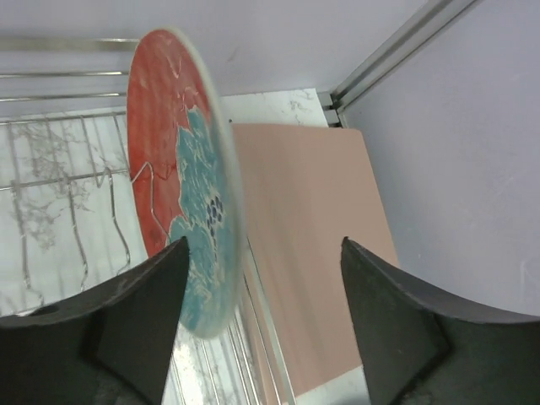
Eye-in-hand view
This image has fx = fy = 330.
Operator: If the end effector travels 5 cm straight along where it's pointed, does it stop short of the dish rack at (72, 236)? Yes or no?
Robot: yes
Operator: Need depth of the plate at (179, 132) from the camera.
Robot: 23.4 cm
Operator: In which lateral direction, left or right, does the plate at (179, 132) sit relative to the gripper?
Robot: left
Operator: Which side would I find the dish rack at (72, 236) on relative to my fingers, left or right?
Robot: left
